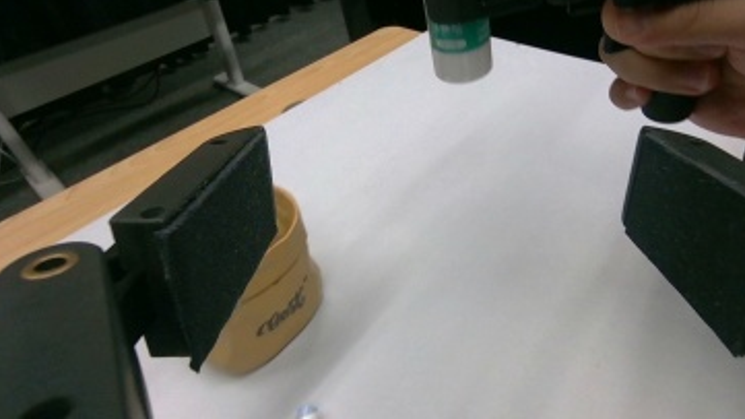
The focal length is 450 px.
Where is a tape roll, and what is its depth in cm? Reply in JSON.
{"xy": [275, 296], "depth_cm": 23.8}
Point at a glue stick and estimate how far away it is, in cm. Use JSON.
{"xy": [461, 38], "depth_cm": 17.1}
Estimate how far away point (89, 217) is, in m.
0.392
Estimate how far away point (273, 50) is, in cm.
223.3
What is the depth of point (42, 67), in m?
1.382
